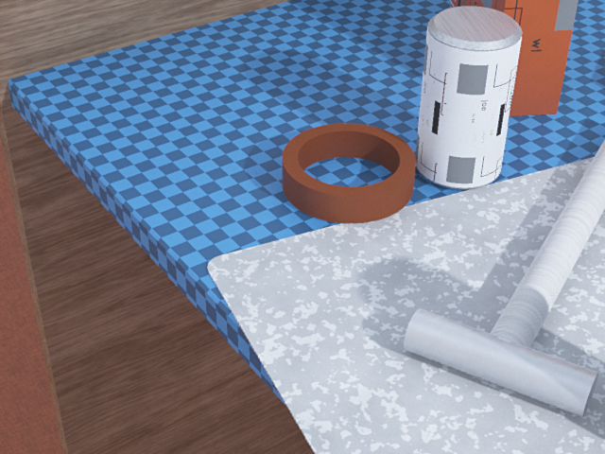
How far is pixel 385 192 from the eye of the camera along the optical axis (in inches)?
27.89

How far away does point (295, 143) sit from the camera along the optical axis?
29.82 inches

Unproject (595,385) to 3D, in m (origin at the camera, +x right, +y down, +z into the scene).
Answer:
(0.168, 0.091, 0.574)

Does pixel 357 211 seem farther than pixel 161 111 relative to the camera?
No

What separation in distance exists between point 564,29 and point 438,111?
0.513ft

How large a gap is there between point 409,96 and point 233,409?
59.7 cm

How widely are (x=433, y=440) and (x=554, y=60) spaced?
15.16 inches

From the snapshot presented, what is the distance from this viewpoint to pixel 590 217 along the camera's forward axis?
689mm

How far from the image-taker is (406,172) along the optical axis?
2.386 ft

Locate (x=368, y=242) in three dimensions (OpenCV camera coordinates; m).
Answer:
(0.046, 0.011, 0.700)

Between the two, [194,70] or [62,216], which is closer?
[194,70]

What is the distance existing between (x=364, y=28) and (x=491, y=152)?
287 millimetres

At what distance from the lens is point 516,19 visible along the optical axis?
78.8 centimetres

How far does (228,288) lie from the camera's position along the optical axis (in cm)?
65.8

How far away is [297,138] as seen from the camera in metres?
0.763

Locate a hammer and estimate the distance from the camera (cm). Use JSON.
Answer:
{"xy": [525, 315], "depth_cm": 60.3}

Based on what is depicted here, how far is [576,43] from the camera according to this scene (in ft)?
3.125

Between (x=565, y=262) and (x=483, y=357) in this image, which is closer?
(x=483, y=357)
